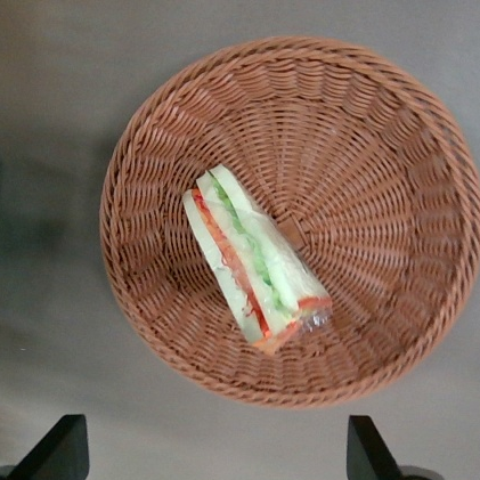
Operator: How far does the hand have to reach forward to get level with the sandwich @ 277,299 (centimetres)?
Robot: 13.1 centimetres.
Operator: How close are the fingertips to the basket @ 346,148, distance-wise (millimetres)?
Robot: 257 millimetres.
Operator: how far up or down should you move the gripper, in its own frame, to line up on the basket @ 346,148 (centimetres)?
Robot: Up 12.3 centimetres.
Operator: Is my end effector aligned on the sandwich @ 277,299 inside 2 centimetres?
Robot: No.
